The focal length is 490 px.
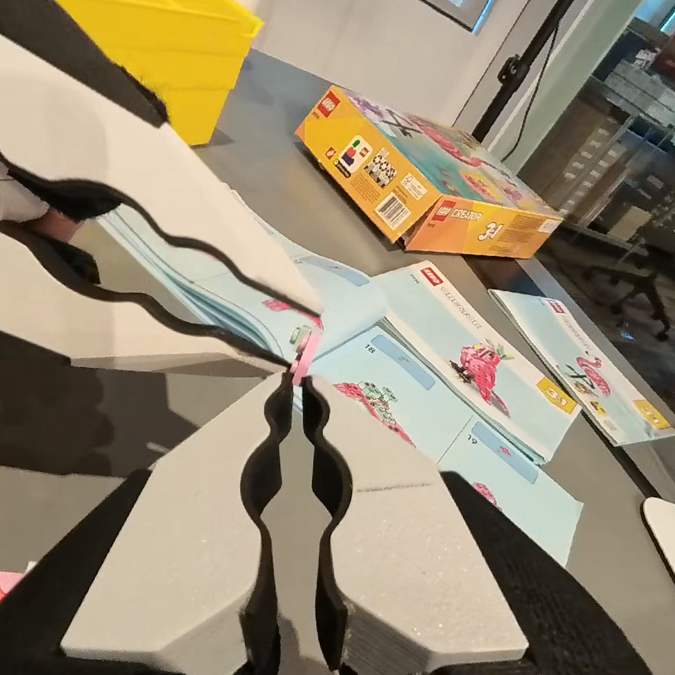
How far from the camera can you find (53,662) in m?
0.05

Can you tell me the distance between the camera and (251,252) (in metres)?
0.14

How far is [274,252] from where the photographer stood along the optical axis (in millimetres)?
144

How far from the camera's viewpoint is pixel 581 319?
62.2 cm

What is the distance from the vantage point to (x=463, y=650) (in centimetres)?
5.9

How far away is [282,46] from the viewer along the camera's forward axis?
2926mm

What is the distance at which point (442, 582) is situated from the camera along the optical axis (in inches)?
2.74

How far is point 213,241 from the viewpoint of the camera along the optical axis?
13.6 cm

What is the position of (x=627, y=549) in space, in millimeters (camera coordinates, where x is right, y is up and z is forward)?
(193, -146, 324)

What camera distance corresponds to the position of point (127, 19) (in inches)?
12.36

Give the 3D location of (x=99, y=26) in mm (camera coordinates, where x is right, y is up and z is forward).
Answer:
(-137, 169, 300)

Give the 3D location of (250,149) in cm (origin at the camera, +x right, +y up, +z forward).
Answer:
(-9.1, 17.5, 51.3)
